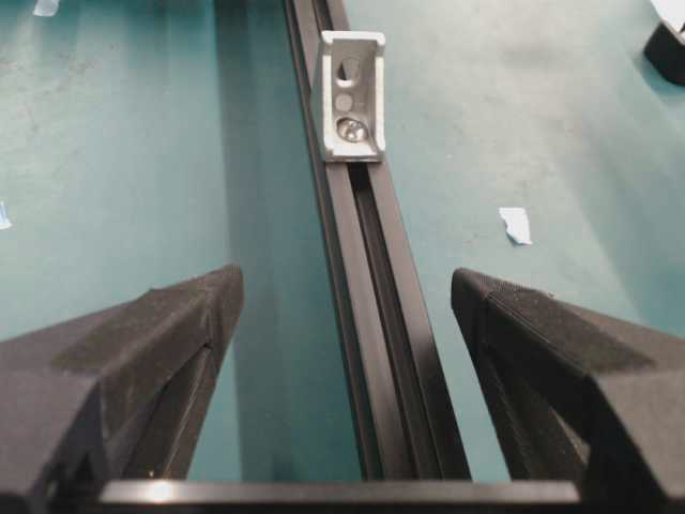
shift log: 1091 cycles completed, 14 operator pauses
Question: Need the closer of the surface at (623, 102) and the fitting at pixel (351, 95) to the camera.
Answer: the fitting at pixel (351, 95)

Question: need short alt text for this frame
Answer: Silver metal bracket on a dark slotted rail over a teal surface, with dark gripper fingers in the foreground.

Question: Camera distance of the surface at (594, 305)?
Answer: roughly 230 mm

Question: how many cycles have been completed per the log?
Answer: The log says 1091 cycles completed.

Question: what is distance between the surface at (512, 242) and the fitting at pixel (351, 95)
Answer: roughly 80 mm

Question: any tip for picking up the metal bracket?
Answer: Check whether the screw is holding it to the rail before pulling, then grip it by its two side walls.

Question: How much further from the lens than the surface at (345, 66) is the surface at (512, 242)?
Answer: roughly 39 mm

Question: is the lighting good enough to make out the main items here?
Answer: Yes, the light is fairly even and the main items are easy to make out.

